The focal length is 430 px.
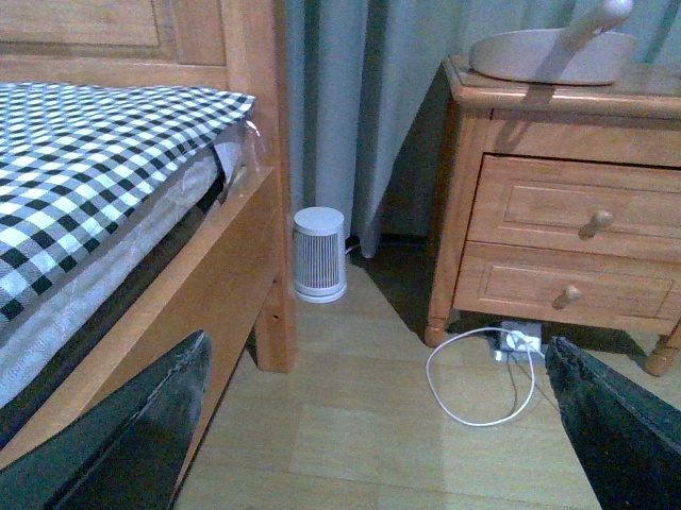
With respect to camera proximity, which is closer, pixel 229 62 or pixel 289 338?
pixel 229 62

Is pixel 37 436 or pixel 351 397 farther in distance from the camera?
pixel 351 397

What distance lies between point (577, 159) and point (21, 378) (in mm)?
696

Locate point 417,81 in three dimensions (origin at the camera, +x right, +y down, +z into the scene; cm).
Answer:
(16.9, -39.1, 92.0)

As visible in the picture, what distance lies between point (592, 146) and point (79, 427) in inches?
27.66

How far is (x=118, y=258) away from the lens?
29.6 centimetres

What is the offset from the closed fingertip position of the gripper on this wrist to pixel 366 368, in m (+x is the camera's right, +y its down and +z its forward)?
(0.043, 0.188, 0.726)

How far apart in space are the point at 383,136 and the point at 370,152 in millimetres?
50

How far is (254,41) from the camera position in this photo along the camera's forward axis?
0.487 m

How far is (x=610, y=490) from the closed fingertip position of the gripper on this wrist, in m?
0.053

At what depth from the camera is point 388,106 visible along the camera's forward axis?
0.920 m

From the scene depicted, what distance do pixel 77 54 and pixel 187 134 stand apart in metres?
0.273

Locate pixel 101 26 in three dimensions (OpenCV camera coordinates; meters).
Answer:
(-0.284, -0.280, 0.500)

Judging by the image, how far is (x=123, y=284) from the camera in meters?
0.315

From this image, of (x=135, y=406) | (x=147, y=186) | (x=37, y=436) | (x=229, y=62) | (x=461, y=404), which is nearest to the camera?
(x=135, y=406)

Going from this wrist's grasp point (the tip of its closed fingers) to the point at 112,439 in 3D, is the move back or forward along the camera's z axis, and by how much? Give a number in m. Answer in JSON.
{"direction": "back", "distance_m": 0.035}

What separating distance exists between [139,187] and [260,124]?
0.861 ft

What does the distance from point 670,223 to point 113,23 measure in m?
0.825

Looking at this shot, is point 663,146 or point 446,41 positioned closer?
point 663,146

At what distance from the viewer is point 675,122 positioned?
0.575 meters

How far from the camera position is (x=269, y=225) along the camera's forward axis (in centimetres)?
55.6

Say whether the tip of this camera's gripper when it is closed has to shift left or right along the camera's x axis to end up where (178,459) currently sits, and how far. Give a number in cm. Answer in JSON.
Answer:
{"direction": "left", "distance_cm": 4.3}

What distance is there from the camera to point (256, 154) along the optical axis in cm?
55.3

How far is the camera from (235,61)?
50.0 centimetres

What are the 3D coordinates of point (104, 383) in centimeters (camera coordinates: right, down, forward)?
(-14.2, 7.4, 25.4)

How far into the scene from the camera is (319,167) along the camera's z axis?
98.8 centimetres

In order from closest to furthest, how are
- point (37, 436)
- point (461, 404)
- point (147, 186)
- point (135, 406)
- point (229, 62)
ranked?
point (135, 406), point (37, 436), point (147, 186), point (229, 62), point (461, 404)
